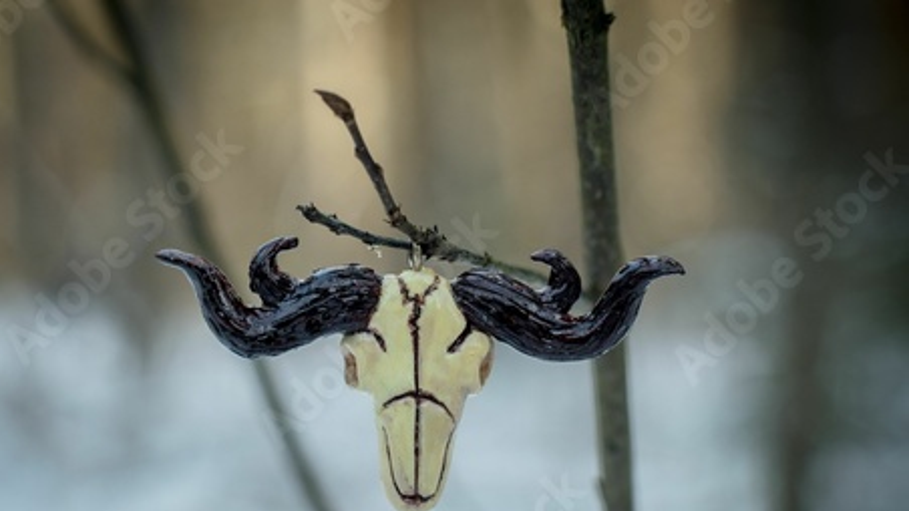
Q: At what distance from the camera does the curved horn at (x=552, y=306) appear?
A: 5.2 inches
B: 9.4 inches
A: B
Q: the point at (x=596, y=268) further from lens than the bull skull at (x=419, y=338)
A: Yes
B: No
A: A
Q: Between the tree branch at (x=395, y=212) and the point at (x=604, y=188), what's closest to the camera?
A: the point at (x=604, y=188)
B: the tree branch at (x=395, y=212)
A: B
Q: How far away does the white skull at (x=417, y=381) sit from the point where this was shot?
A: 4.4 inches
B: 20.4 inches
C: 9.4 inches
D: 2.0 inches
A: C
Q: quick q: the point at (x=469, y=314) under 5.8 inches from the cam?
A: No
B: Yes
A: A
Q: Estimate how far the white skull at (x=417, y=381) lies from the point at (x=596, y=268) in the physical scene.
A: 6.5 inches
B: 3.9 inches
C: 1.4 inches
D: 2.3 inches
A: D
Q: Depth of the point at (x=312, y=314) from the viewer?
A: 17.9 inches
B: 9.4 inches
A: B
